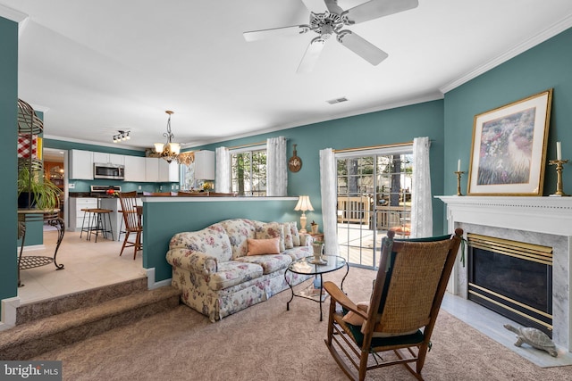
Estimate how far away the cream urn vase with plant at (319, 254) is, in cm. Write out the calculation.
Edge pixels: (319, 241), (319, 264)
Real span ≈ 27.6 cm
Span in pixels = 264 − 241 = 23 px
Focal length ≈ 270 px
Distance from the camera = focal length × real span ÷ span in pixels = 270 × 27.6 ÷ 23 = 324.0 cm
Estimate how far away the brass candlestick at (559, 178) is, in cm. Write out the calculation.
Edge pixels: (558, 159), (558, 196)
Real span ≈ 31.7 cm
Span in pixels = 196 − 159 = 37 px
Distance from the camera = focal length × real span ÷ span in pixels = 270 × 31.7 ÷ 37 = 231.3 cm
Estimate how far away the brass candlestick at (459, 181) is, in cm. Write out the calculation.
Edge pixels: (459, 170), (457, 195)
Real span ≈ 32.0 cm
Span in pixels = √((459 − 457)² + (195 − 170)²) = 25 px
Distance from the camera = focal length × real span ÷ span in pixels = 270 × 32.0 ÷ 25 = 345.6 cm
